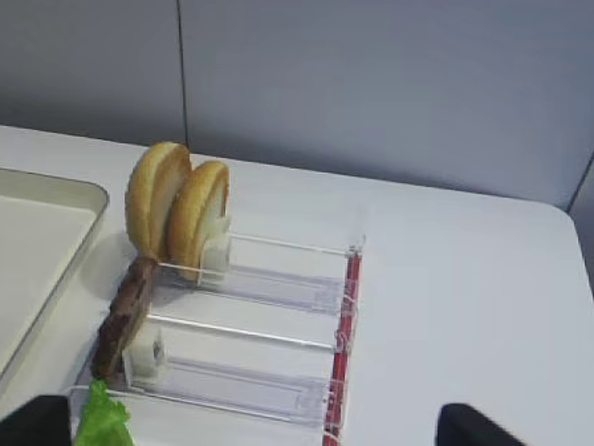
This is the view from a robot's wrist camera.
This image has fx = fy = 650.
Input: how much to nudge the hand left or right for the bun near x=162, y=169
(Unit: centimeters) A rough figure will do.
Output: left: 7
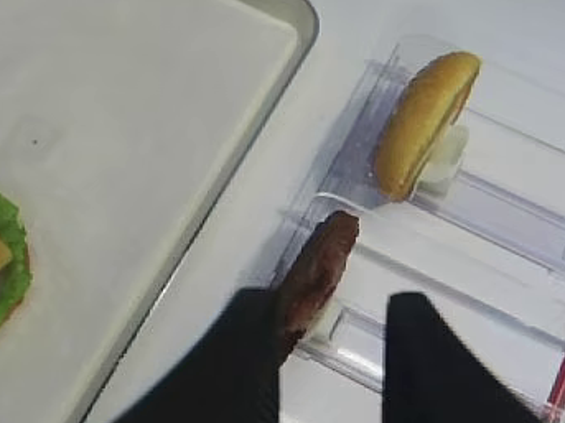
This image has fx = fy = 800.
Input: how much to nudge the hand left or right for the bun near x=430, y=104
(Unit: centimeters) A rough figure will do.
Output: right: 5
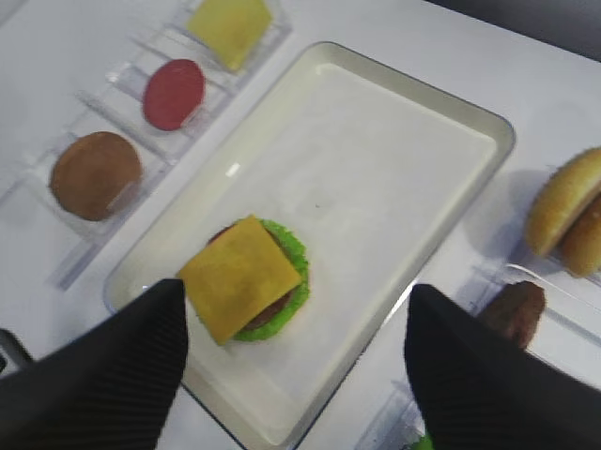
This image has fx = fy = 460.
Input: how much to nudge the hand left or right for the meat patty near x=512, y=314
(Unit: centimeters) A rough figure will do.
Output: right: 14
